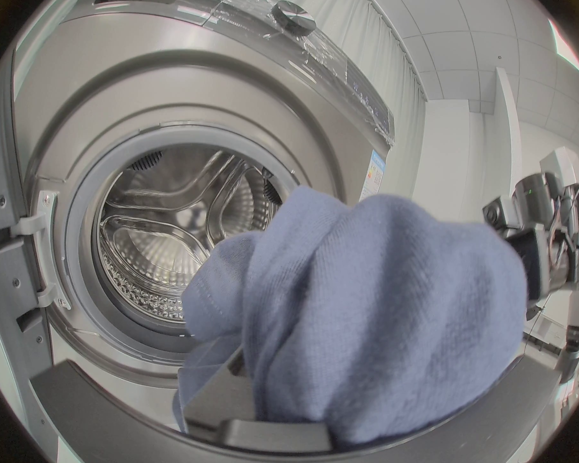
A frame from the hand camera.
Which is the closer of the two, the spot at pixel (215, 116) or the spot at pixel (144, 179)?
The spot at pixel (215, 116)
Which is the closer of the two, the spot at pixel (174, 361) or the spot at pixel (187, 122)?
The spot at pixel (187, 122)
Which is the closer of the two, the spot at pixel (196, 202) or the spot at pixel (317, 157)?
The spot at pixel (317, 157)
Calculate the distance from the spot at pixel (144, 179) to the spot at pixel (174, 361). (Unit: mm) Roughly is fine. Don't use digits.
Three hundred eighty-eight millimetres
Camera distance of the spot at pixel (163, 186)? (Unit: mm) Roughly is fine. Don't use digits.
Three hundred forty-one millimetres
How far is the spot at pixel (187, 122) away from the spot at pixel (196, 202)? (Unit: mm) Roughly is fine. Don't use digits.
Three hundred thirteen millimetres
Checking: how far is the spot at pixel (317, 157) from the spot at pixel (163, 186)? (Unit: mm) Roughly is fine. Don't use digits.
Three hundred seventy-one millimetres
